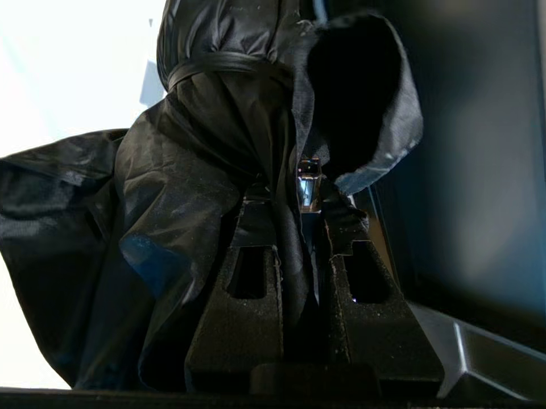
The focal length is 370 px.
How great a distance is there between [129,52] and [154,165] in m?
0.26

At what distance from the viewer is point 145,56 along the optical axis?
1.123 ft

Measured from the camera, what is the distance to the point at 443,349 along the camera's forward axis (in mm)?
760

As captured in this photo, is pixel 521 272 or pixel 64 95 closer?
pixel 64 95

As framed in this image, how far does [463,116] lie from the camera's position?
0.46 metres

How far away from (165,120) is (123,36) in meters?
0.24

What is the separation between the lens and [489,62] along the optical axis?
0.40 m

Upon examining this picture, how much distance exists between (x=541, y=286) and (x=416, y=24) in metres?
0.37

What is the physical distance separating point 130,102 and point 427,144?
1.280 ft

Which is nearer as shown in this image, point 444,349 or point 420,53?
point 420,53

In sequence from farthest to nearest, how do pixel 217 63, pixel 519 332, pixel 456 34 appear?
1. pixel 519 332
2. pixel 456 34
3. pixel 217 63

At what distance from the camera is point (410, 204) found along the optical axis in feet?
1.93

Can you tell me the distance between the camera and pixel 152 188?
0.12 m

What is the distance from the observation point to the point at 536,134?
1.320 ft

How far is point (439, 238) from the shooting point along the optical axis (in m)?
0.58

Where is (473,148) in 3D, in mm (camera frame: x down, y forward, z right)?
(-70, 466, 249)

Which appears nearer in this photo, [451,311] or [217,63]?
[217,63]

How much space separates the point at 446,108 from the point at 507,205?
0.14 m

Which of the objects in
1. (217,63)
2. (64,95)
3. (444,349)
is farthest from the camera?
(444,349)

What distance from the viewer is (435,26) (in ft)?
1.40

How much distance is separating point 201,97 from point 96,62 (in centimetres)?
24.1

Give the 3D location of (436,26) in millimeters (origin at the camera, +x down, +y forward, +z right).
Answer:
(-204, 427, 187)

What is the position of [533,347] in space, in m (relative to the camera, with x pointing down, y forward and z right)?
(0.197, 0.514, 0.356)
